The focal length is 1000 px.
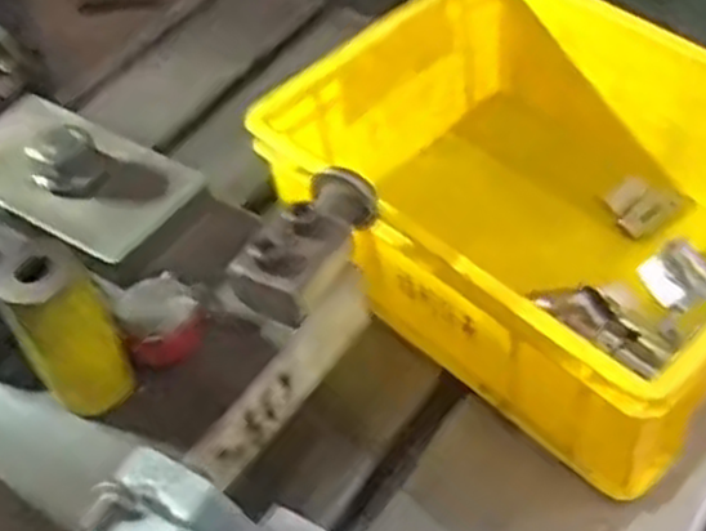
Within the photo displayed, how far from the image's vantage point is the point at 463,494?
62.0 cm

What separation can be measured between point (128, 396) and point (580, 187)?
446 millimetres

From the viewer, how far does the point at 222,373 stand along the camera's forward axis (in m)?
0.55

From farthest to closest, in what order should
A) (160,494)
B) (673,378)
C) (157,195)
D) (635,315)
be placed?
(635,315) → (157,195) → (673,378) → (160,494)

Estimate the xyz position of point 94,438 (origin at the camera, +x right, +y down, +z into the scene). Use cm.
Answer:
(-13.2, 8.8, 52.1)

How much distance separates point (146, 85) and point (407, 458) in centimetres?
49.0

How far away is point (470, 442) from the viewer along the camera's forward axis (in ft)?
2.10

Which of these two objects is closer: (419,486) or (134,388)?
(134,388)

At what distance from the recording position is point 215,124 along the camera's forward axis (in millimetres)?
956

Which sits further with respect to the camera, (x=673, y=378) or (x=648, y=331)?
(x=648, y=331)

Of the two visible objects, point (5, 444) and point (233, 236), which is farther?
point (233, 236)

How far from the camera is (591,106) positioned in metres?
0.78

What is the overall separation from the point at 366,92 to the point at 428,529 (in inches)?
12.19

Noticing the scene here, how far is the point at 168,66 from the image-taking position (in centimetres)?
96.2

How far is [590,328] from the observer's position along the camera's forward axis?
0.69 meters

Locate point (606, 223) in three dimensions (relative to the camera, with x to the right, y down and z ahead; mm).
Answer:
(192, -32, 744)

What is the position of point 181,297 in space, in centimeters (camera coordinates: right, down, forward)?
(-9.1, 1.7, 53.7)

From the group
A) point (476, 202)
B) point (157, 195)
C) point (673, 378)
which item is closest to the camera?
point (673, 378)

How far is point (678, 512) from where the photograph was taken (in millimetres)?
583

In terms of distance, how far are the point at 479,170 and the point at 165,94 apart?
1.126ft

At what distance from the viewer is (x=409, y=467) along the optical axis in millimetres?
643

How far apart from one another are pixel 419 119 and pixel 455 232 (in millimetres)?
97

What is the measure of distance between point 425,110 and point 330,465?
0.955 feet
